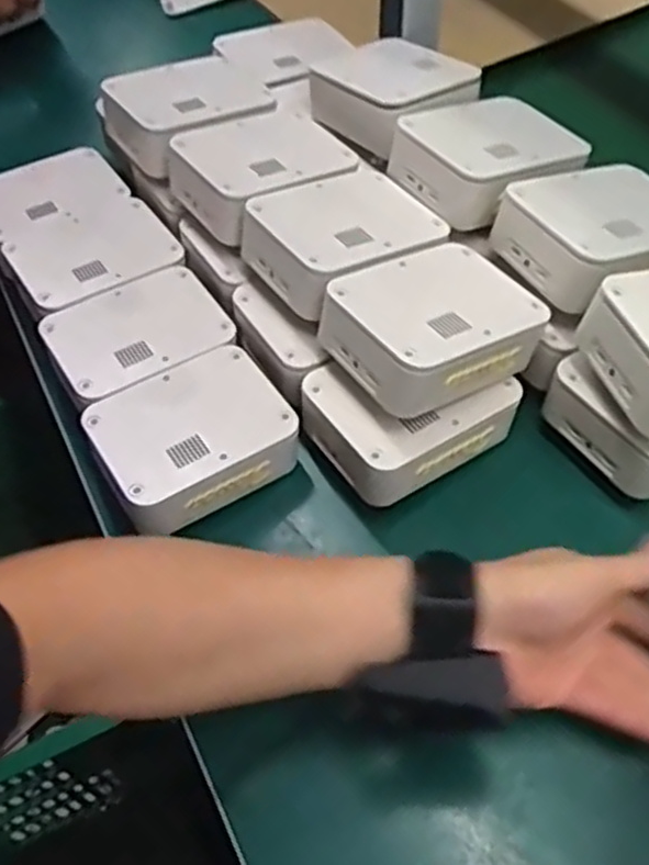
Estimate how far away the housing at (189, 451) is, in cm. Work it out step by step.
Opposite edges: (109, 482), (281, 394)
Real span ≈ 13.5 cm
Span in pixels = √((281 - 109)² + (482 - 394)²) = 193 px
Focal length ≈ 800 px
Depth = focal length × real span / span in pixels = 800 × 13.5 / 193 = 56.0 cm
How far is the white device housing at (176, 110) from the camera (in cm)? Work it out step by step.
Opposite edges: (120, 147), (243, 69)
Real span ≈ 12.6 cm
Span in pixels = √((243 - 120)² + (147 - 69)²) = 146 px
Depth = focal length × real span / span in pixels = 800 × 12.6 / 146 = 69.0 cm
